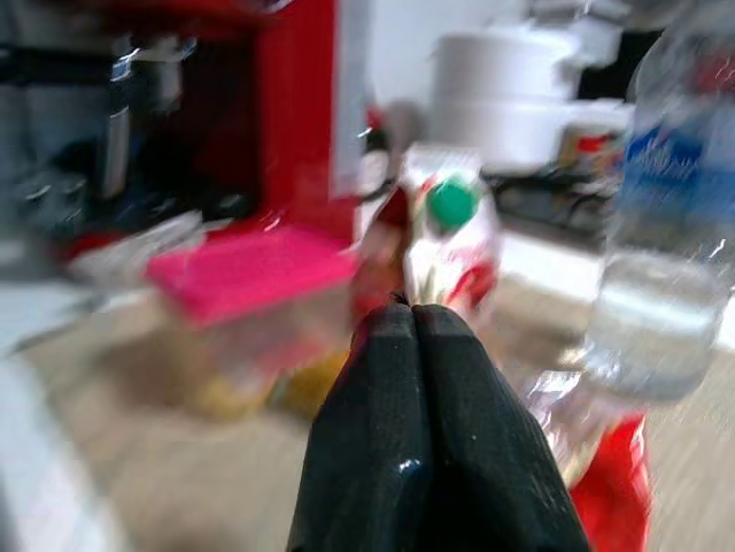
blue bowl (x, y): No blue bowl visible
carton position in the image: column 451, row 242
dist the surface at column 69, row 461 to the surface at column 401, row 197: 191 mm
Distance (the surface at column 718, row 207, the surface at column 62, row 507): 282 mm
